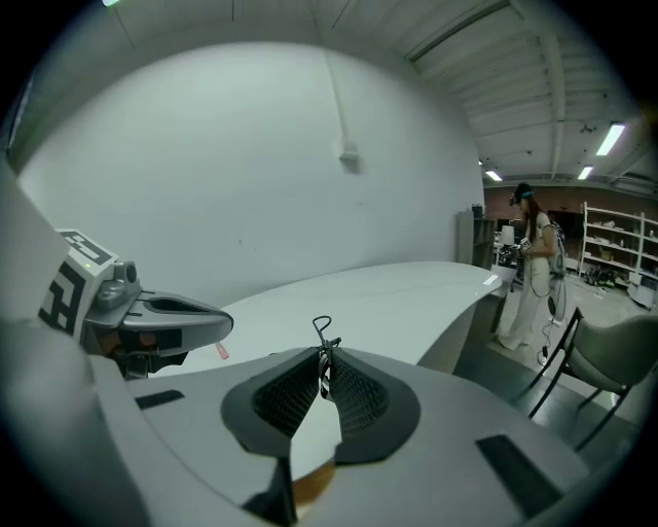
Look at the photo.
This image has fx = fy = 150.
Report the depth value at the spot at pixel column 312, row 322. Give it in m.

0.365 m.

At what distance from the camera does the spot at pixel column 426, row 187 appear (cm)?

87.3 cm.

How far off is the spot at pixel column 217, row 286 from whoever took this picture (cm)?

56.7 cm.

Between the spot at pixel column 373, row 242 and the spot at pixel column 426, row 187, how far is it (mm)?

595 mm.

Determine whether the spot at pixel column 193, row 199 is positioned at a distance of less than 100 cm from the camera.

Yes.

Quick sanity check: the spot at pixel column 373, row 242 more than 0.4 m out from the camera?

Yes.

